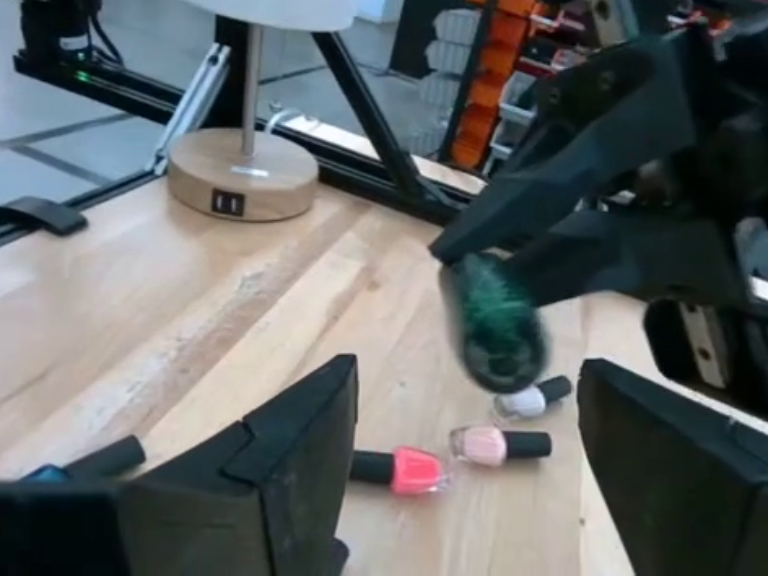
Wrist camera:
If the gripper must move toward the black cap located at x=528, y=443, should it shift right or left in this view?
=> right
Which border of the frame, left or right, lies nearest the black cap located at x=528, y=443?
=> right
